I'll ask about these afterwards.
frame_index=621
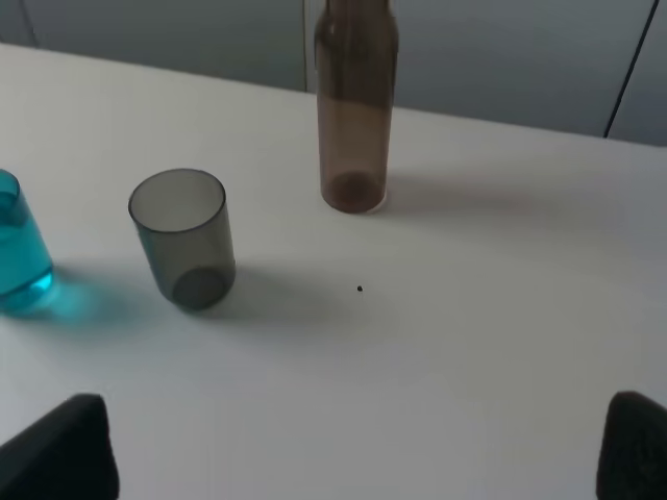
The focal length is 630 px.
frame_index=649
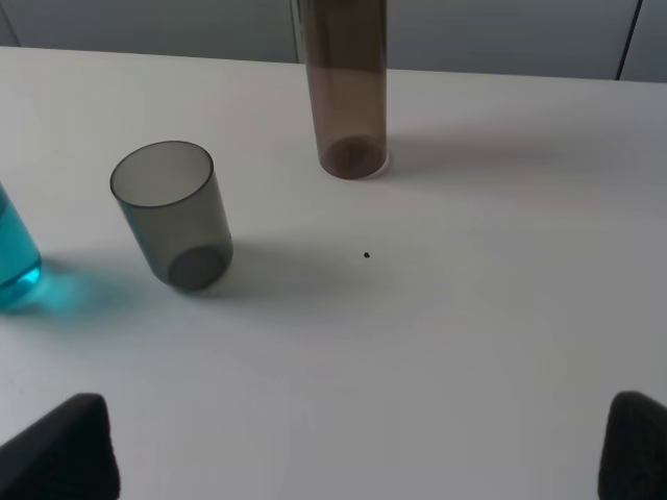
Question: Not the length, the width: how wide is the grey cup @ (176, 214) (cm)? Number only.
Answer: 5.7

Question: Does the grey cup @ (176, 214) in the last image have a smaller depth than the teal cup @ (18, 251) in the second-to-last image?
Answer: Yes.

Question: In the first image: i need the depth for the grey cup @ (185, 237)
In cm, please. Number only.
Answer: 39.6

